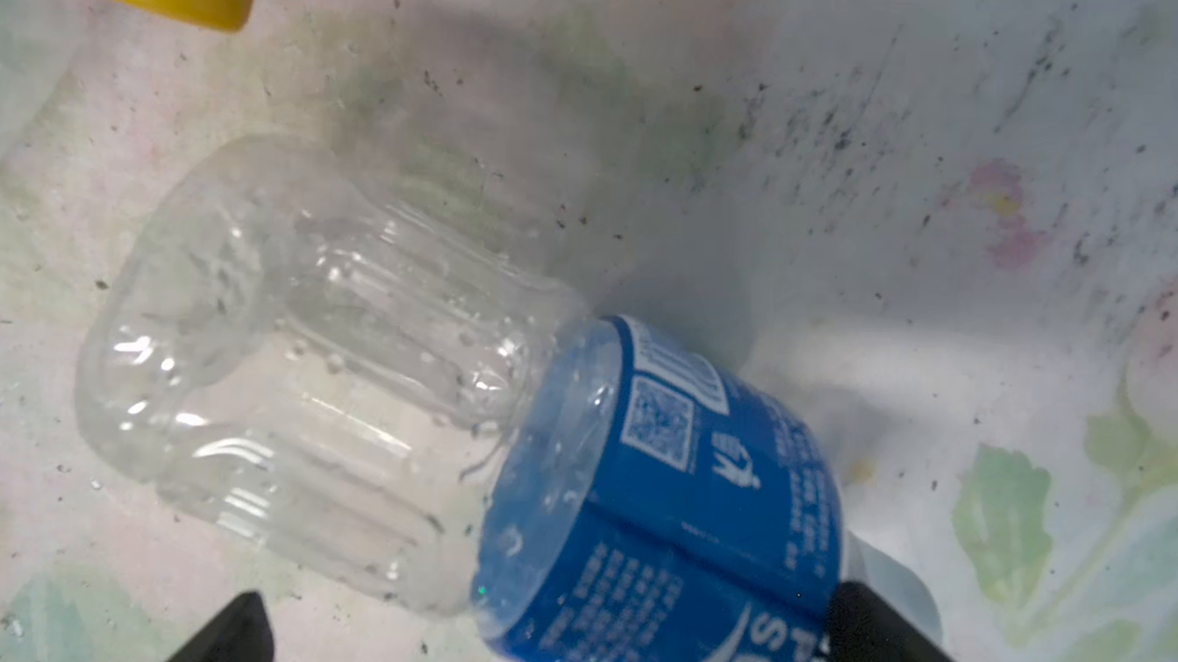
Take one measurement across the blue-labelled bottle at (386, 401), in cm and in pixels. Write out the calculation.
Actual size ≈ 15.9 cm
Endpoints: (128, 262), (822, 638)
Size in the image = √((822 − 128)² + (638 − 262)²) = 789 px
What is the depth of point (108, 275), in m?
0.140
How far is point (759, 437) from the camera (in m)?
0.107
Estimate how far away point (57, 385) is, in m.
0.146
